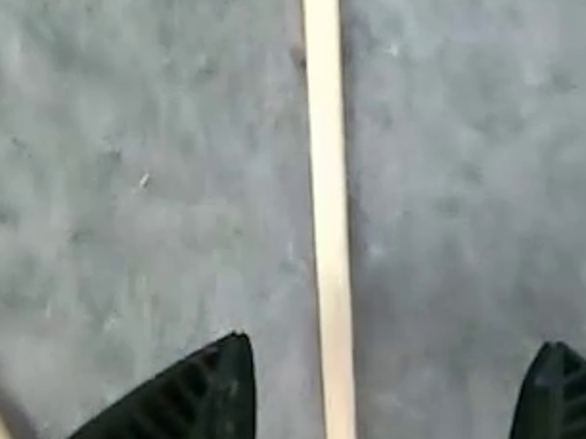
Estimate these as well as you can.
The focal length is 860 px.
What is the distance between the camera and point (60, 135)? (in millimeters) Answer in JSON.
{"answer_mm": 153}
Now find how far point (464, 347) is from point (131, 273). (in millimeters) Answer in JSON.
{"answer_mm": 67}
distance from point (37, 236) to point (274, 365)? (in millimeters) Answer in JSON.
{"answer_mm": 50}
